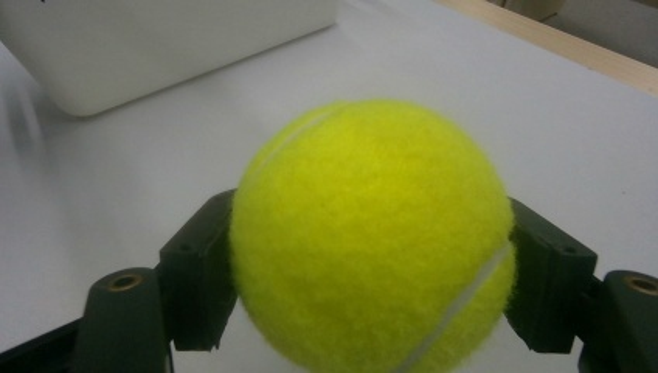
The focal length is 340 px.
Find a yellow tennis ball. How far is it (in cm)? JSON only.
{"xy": [373, 252], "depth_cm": 6.6}
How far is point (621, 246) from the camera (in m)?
0.192
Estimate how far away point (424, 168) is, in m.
0.068
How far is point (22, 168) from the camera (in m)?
0.230
